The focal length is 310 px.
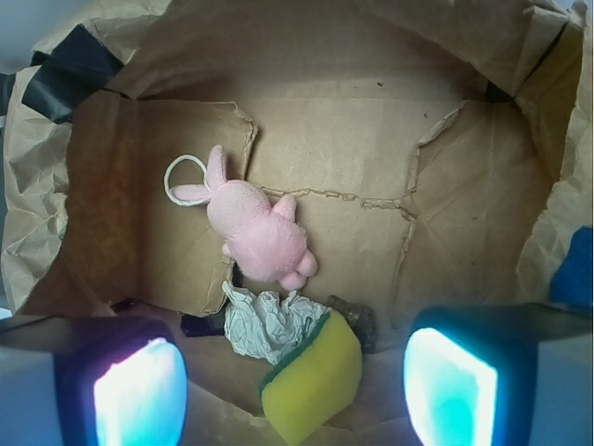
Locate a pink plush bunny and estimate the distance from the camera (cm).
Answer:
(255, 229), 17.1 cm

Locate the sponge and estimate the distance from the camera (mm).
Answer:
(314,380), 147 mm

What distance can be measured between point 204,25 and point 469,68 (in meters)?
0.15

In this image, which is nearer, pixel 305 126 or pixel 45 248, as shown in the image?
pixel 45 248

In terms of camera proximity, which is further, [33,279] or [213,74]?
[213,74]

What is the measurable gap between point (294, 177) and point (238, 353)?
0.12m

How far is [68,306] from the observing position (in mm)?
141

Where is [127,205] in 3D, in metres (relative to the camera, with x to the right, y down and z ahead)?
(-0.115, -0.016, 0.225)

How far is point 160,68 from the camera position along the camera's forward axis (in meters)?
0.19

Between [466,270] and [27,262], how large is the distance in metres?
0.23

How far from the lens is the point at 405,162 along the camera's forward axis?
0.621ft

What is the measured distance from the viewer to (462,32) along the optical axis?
4.72 inches

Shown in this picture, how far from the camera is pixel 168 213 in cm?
22.2

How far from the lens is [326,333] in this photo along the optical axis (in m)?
0.16

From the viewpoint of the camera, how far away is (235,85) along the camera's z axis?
0.20 meters

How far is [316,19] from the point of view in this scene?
0.17m

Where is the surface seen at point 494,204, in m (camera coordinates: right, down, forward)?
(0.130, -0.014, 0.181)

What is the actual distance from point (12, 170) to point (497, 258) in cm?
25.9

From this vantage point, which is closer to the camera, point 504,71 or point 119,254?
point 504,71
